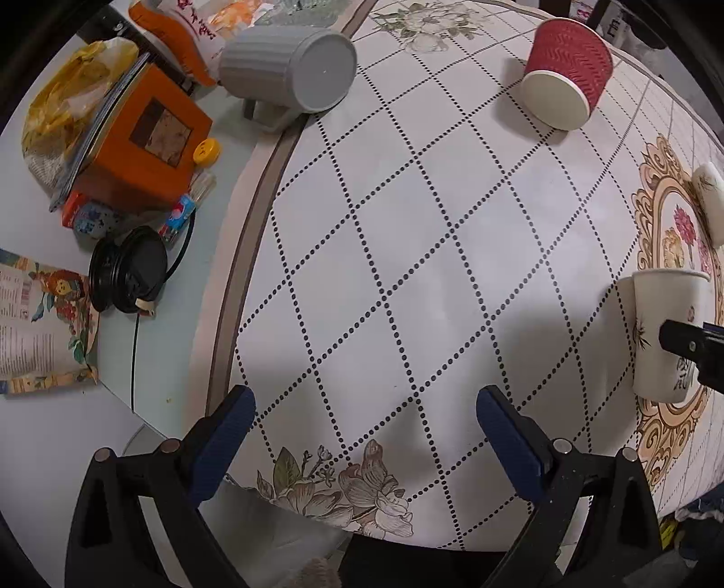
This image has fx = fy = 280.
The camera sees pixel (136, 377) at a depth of 0.210 m.
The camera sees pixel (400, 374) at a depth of 0.162 m.
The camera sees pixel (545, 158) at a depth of 0.156 m.
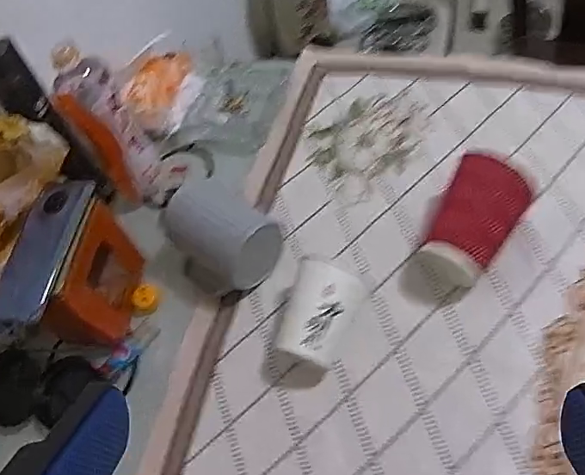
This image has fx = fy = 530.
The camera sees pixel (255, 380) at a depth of 0.472 m.
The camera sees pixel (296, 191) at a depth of 0.584 m.
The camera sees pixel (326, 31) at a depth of 1.114 m.
